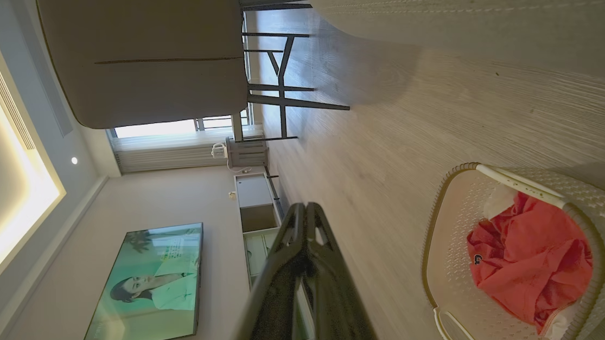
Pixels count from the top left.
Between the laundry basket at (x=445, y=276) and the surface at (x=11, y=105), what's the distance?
11.3 feet.

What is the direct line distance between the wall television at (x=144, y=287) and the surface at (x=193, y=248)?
1.6 feet.

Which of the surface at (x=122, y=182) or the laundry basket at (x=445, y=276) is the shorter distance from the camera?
The laundry basket at (x=445, y=276).

